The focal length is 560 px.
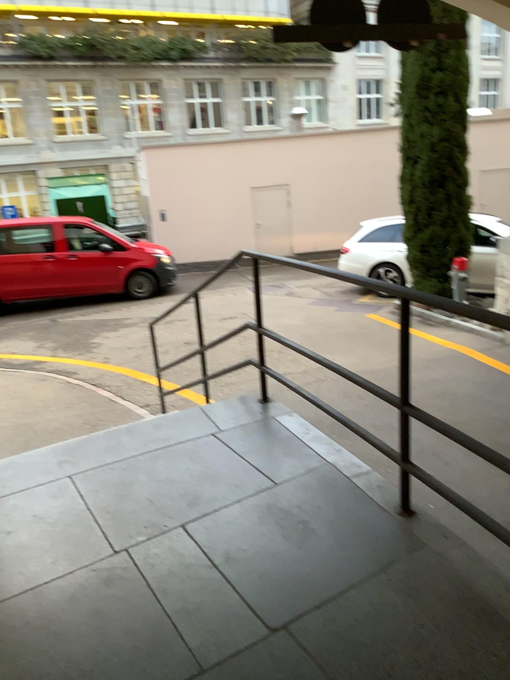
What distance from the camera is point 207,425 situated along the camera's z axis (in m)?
3.22

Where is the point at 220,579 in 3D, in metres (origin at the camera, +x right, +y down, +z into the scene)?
(-0.12, 0.88, 2.00)

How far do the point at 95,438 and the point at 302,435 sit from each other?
1.15 metres

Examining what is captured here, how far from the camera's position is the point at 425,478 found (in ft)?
6.91

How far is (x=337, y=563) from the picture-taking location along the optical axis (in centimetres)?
203

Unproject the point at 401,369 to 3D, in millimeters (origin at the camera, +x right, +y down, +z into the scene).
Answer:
(560, 139, 2139)

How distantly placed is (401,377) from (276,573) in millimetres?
849

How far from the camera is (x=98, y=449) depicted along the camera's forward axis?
3027mm

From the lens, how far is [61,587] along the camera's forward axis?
202 centimetres

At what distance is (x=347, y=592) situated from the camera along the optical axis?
1892 millimetres

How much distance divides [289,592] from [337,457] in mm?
926

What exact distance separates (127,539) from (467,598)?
4.19 ft

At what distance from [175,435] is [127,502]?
637mm

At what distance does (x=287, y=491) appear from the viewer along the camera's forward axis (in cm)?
252

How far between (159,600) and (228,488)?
708 mm

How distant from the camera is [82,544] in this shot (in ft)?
7.37

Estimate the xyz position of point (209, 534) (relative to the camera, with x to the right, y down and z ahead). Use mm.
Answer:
(-176, 807, 2254)

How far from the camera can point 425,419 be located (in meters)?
2.10
